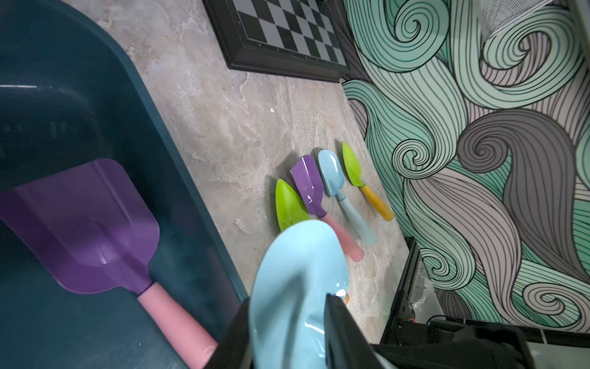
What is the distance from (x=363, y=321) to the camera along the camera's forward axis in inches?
14.73

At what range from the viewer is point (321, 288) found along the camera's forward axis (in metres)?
0.114

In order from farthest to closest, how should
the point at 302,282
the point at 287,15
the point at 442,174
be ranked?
the point at 442,174 → the point at 287,15 → the point at 302,282

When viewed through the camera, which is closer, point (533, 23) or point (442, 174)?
point (533, 23)

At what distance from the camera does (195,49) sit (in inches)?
10.66

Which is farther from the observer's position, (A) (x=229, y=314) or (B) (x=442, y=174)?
(B) (x=442, y=174)

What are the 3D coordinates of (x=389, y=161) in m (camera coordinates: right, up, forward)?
(0.298, 0.070, 0.631)

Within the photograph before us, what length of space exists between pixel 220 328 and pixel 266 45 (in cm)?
34.6

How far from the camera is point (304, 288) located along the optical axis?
0.343ft

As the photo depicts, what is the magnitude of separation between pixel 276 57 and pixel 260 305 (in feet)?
1.146

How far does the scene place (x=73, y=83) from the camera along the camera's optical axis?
0.540 ft

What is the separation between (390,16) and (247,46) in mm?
443

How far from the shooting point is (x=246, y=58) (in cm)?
30.5

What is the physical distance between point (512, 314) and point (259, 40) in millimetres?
899

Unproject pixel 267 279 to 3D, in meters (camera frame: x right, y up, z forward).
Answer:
(-0.010, -0.036, 0.087)

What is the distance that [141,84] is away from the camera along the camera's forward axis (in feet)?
0.488

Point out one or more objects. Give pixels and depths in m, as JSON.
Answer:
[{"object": "storage box", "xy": [80, 79], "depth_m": 0.162}, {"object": "light-blue shovel", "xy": [297, 281], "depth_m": 0.101}, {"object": "pink handle", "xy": [176, 324], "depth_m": 0.170}]

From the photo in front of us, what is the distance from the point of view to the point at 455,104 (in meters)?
0.502
